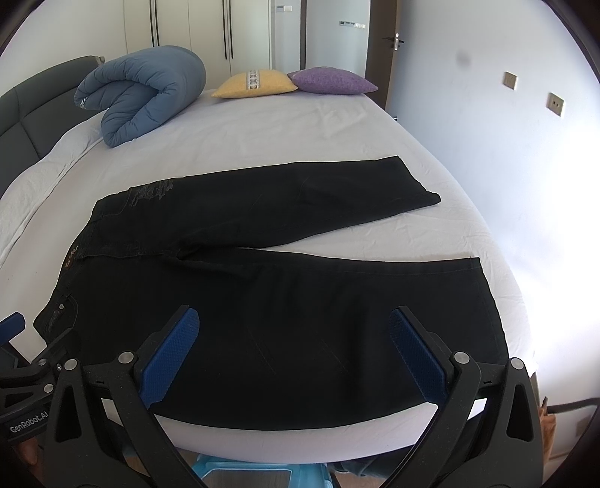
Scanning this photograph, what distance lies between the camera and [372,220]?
1.100 feet

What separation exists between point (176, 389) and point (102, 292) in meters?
0.191

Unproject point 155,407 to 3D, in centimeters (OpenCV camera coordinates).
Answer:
(-14.5, 16.3, 15.7)

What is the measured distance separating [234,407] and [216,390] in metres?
0.023

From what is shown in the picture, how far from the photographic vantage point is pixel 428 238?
32.6 centimetres

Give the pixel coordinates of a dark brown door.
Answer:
(379, 56)

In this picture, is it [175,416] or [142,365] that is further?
[175,416]

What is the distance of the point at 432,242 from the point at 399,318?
0.905 feet

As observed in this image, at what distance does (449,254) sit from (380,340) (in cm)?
19.9

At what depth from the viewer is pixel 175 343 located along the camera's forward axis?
8.9cm

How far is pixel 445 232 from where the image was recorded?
1.103 ft

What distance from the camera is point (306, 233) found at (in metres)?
0.311

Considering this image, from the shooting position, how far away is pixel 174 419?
15.7 cm

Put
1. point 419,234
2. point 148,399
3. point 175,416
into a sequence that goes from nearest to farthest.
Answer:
point 148,399 → point 175,416 → point 419,234

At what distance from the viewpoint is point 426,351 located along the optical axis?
2.99 inches

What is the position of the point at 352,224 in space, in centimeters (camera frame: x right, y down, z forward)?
(7.8, -3.1, 32.7)

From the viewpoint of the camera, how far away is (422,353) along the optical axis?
78 mm

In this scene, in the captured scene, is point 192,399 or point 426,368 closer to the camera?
point 426,368
